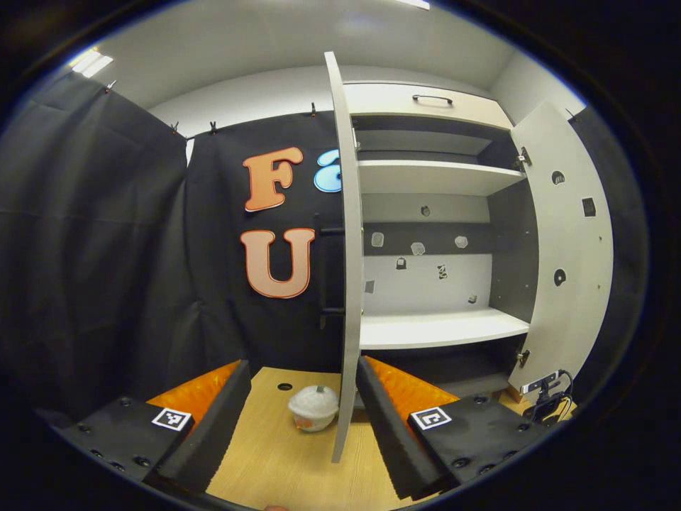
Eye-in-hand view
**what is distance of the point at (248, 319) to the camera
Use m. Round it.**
0.94

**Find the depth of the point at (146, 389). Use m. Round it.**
0.50

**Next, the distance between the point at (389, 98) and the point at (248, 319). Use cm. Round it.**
110

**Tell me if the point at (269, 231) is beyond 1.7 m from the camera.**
No

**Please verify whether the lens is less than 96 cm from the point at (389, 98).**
Yes

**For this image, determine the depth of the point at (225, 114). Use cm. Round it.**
95

